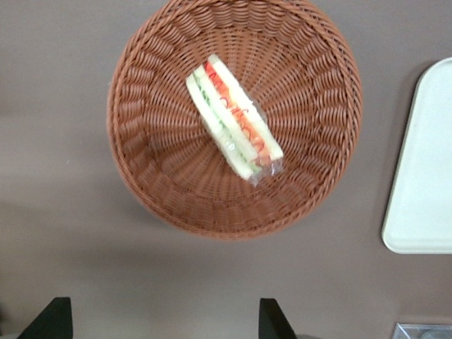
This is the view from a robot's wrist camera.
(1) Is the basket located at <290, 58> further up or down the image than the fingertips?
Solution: Up
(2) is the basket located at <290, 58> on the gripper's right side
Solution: Yes
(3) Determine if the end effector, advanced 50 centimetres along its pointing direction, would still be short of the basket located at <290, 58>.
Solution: No
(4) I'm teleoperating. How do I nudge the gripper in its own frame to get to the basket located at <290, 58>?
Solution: Right by 13.1 centimetres, up by 18.2 centimetres, forward by 24.4 centimetres
